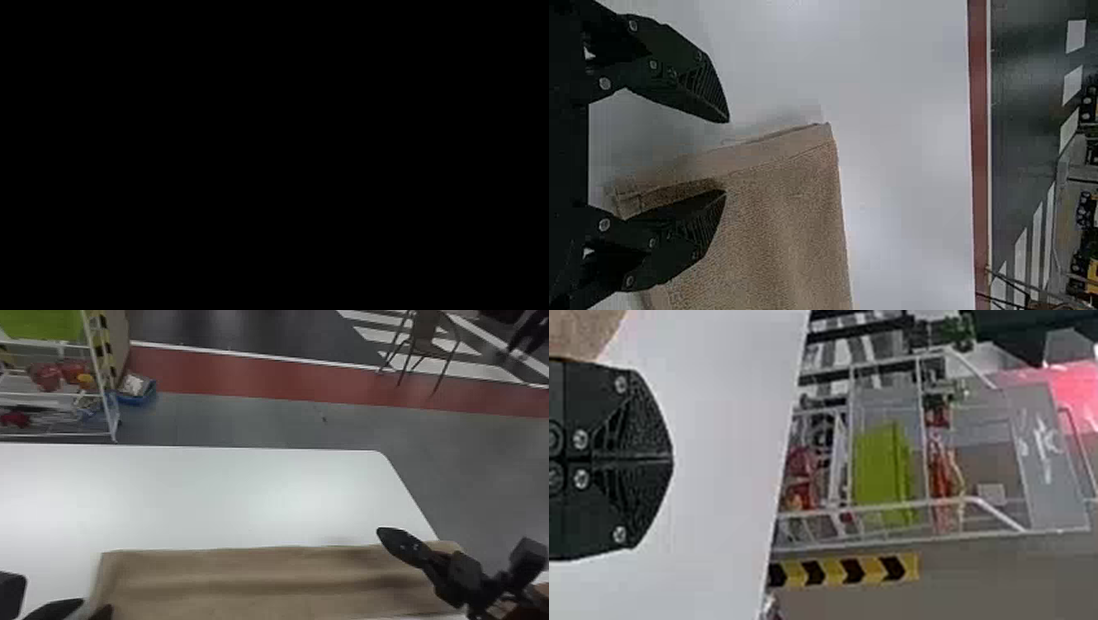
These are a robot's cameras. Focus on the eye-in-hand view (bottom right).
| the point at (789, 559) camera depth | 8.2 feet |
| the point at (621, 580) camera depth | 1.2 feet |
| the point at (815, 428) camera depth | 8.6 feet |
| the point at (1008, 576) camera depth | 7.7 feet |
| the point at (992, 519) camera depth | 7.2 feet |
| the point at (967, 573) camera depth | 7.7 feet |
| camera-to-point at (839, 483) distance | 7.8 feet |
